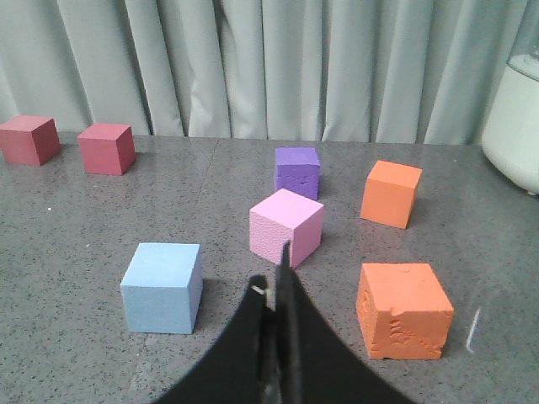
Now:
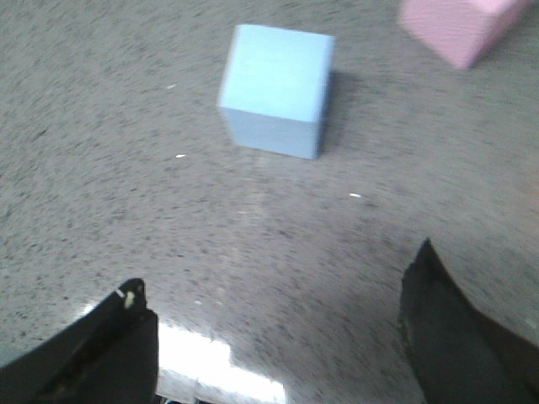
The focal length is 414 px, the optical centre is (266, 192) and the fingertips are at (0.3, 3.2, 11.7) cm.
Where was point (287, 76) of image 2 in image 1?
[170, 265]
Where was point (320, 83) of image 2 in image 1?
[192, 267]
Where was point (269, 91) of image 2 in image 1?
[157, 274]
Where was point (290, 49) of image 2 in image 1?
[173, 252]
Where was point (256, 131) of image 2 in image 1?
[146, 308]
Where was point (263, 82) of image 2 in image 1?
[153, 270]
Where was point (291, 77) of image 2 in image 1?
[173, 265]
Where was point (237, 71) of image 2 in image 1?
[136, 266]
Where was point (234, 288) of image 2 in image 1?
out of view
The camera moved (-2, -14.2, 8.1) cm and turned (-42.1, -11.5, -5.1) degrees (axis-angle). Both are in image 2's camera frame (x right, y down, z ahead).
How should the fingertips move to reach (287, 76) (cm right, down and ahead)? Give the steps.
Same point in image 1: (170, 265)
Lens distortion: small
Corrected for the turn = (170, 265) rotated by (42.1, 11.5, 5.1) degrees = (259, -73)
Parallax in y = -73 - 76 = -149 px
Pixels from centre = -73 - 192 = -265 px
Depth = (focal length · move down - pixels from centre · move ahead) / parallax = (414 · (-14.2) - (-265) · 8.1) / (-149) = (-5878.8 - (-2146.5)) / (-149) = -3732.3 / (-149) = 25.0 cm
Right of the camera = (x - centre x) · depth / focal length = (287 - 266) · 25.0 / 414 = 1.3 cm
Down from the camera = (y - centre y) · depth / focal length = (76 - 192) · 25.0 / 414 = -7.0 cm
From the fingertips = (right, down, depth) - fingertips = (1.3, -7.0, 25.0) - (0.3, 3.2, 11.7) = (1.0, -10.2, 13.3) cm
Between the fingers? no
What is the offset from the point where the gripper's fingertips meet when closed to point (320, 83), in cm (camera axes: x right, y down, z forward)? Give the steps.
Same point in image 1: (192, 267)
Lens distortion: small
Corrected for the turn = (192, 267) rotated by (42.1, 11.5, 5.1) degrees = (283, -69)
Parallax in y = -69 - 83 = -152 px
Pixels from centre = -69 - 192 = -261 px
Depth = (focal length · move down - pixels from centre · move ahead) / parallax = (414 · (-14.2) - (-261) · 8.1) / (-152) = (-5878.8 - (-2114.1)) / (-152) = -3764.7 / (-152) = 24.8 cm
Right of the camera = (x - centre x) · depth / focal length = (320 - 266) · 24.8 / 414 = 3.2 cm
Down from the camera = (y - centre y) · depth / focal length = (83 - 192) · 24.8 / 414 = -6.5 cm
From the fingertips = (right, down, depth) - fingertips = (3.2, -6.5, 24.8) - (0.3, 3.2, 11.7) = (2.9, -9.7, 13.1) cm
Between the fingers? no
